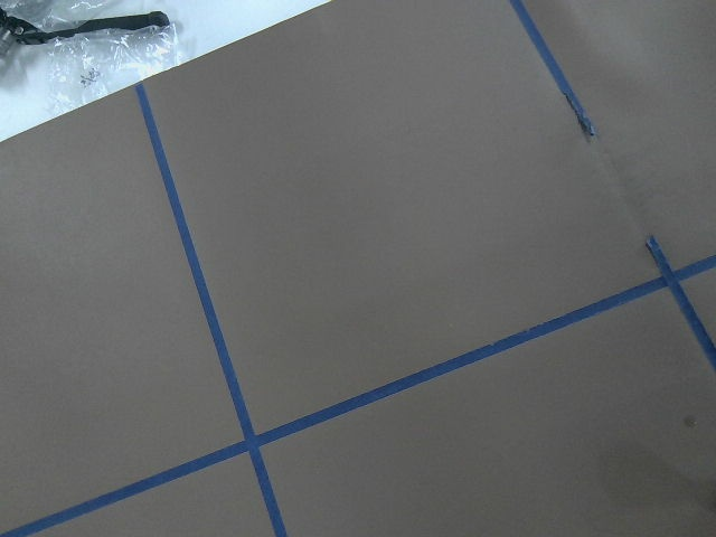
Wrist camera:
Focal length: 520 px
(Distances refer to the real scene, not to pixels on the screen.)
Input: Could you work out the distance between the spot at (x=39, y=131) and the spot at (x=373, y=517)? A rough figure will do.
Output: Approximately 21 inches.
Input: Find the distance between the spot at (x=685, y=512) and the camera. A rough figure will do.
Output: Approximately 17 inches.
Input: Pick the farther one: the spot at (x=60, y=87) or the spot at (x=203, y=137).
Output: The spot at (x=60, y=87).
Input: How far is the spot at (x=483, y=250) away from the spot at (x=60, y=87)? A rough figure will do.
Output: Approximately 23 inches.
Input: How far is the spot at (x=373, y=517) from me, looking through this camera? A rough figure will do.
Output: Approximately 18 inches.
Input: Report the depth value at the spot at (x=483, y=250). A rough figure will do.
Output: Approximately 19 inches.
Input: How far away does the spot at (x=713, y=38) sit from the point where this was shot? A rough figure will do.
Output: Approximately 20 inches.
